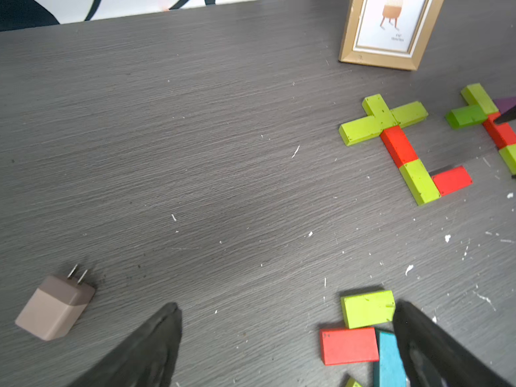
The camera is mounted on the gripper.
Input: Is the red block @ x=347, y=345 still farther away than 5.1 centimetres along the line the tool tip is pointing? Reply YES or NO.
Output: YES
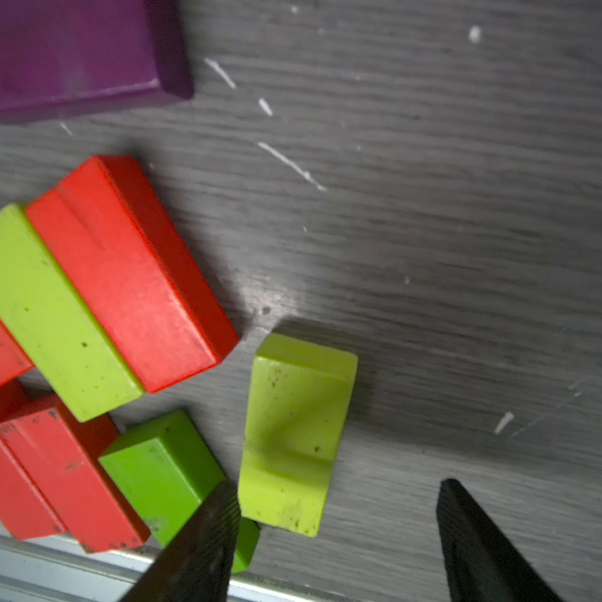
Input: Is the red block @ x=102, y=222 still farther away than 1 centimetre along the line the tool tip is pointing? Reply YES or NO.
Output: YES
